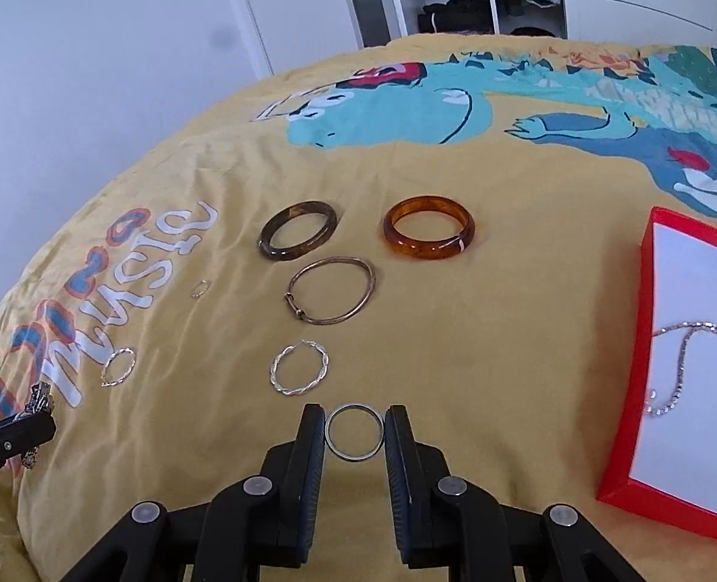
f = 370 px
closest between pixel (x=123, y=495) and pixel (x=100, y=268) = Pixel (x=123, y=495).
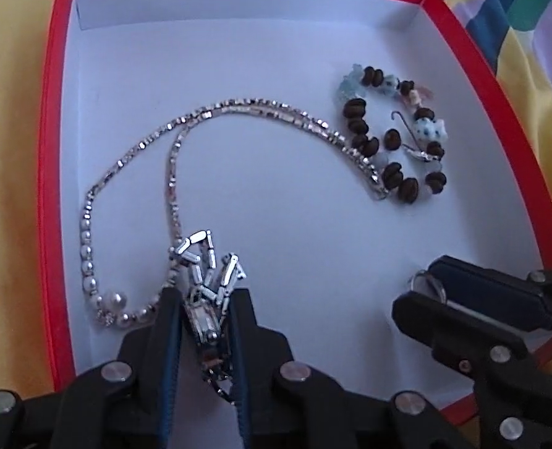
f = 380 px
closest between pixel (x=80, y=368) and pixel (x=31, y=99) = Pixel (x=80, y=368).
